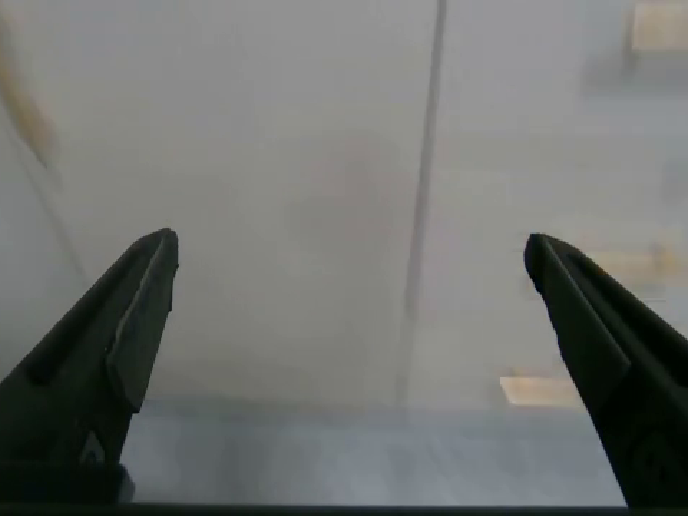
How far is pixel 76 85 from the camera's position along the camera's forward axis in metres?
0.373

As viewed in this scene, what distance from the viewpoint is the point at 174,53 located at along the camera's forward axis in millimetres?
352

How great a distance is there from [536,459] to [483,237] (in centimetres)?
43.8

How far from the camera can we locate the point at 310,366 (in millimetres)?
642

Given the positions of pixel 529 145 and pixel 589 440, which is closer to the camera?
pixel 529 145

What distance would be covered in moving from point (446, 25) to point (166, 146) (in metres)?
0.252

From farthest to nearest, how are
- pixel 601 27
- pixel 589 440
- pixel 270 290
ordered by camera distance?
pixel 589 440 > pixel 270 290 > pixel 601 27

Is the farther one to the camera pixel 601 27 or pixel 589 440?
pixel 589 440

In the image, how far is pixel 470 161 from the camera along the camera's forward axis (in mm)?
408

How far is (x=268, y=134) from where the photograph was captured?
1.302 ft

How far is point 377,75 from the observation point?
1.181 ft

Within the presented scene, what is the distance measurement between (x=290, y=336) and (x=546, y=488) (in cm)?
44.4

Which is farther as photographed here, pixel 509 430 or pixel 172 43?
pixel 509 430

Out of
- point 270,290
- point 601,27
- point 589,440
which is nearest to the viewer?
point 601,27

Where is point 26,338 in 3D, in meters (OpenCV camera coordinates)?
(-0.453, 0.116, 0.640)

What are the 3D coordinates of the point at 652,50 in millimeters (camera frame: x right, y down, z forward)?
(224, -151, 347)

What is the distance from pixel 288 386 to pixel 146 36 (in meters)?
0.505

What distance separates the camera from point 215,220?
1.525 feet

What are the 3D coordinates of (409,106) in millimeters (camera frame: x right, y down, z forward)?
(52, -122, 376)

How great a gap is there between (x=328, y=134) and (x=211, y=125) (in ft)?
0.330

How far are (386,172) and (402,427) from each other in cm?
47.8

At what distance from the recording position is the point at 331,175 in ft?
1.387

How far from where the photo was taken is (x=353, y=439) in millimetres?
747
